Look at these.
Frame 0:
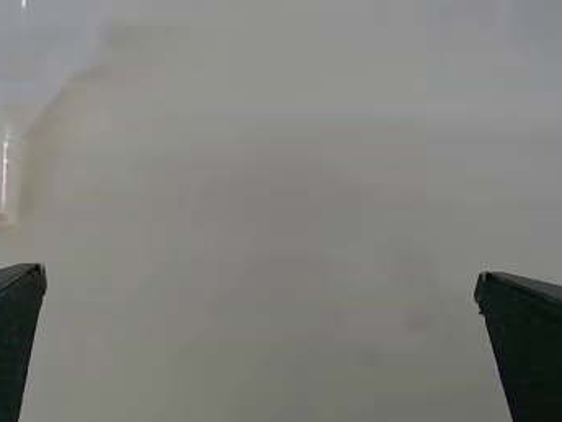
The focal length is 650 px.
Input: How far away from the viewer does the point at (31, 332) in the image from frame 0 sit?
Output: about 9.3 cm
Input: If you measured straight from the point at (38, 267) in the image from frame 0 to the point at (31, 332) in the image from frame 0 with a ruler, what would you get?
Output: about 1.0 cm
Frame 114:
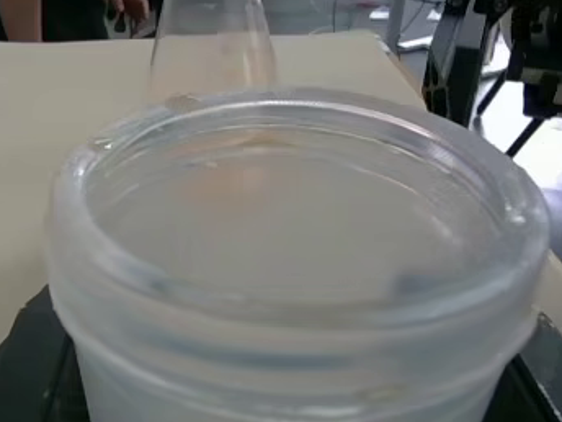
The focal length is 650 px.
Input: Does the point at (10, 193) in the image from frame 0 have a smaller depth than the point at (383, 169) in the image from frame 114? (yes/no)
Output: no
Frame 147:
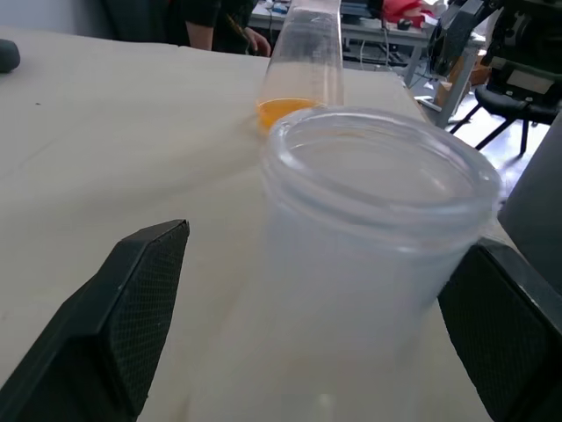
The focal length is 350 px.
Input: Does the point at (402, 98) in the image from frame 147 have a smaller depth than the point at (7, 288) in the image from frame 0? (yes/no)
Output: no
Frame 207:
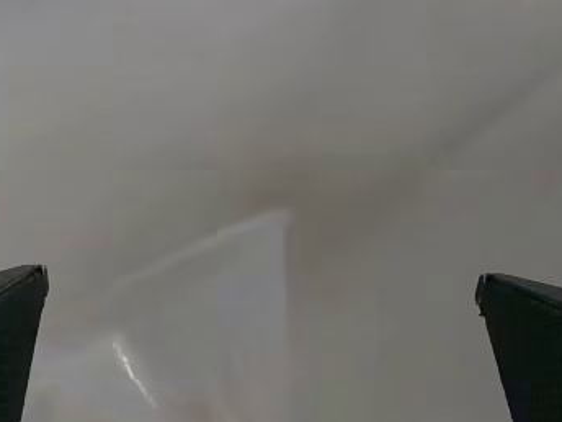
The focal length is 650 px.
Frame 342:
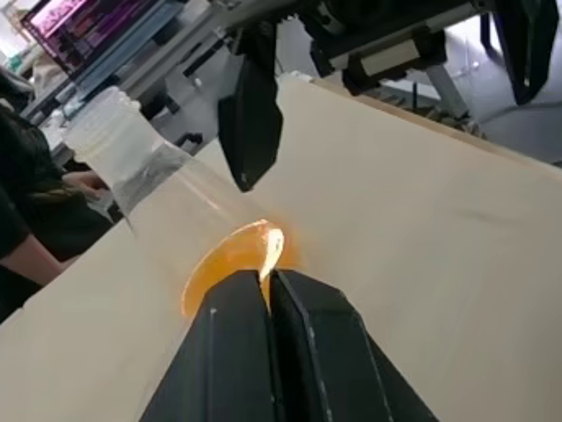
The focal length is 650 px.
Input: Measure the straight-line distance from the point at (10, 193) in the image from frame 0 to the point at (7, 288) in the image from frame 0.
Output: about 10.8 cm
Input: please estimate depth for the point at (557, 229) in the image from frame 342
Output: about 32.8 cm
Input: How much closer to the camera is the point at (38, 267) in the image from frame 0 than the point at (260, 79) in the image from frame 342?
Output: 13.9 cm
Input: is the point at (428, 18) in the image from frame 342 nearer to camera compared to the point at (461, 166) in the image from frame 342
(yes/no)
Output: yes
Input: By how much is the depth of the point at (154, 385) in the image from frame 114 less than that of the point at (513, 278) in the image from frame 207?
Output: 4.1 cm
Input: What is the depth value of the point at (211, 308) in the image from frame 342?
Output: about 7.9 cm
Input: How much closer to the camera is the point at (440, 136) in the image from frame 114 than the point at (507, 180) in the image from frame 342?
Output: 29.3 cm
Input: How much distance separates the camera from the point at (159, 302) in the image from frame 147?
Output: about 7.6 cm
